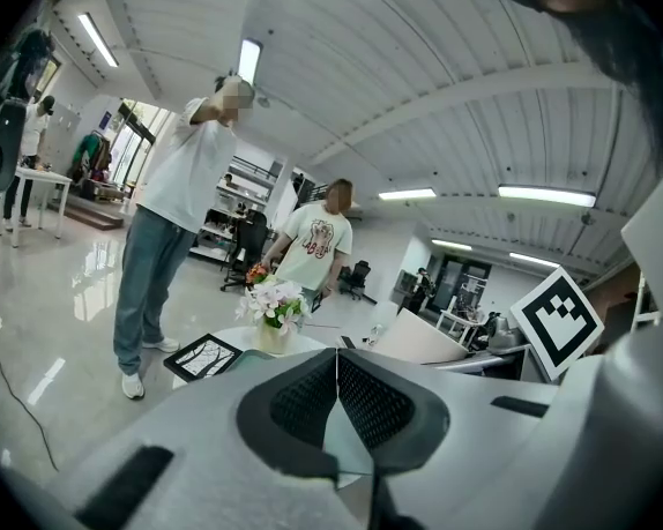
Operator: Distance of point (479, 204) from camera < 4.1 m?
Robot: yes
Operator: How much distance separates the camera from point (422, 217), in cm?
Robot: 426.3 cm
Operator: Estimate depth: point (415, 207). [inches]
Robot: 150.9 in
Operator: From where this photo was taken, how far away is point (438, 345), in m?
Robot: 0.123 m
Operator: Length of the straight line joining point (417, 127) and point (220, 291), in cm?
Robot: 332.3 cm
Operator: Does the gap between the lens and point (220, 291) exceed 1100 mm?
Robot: yes
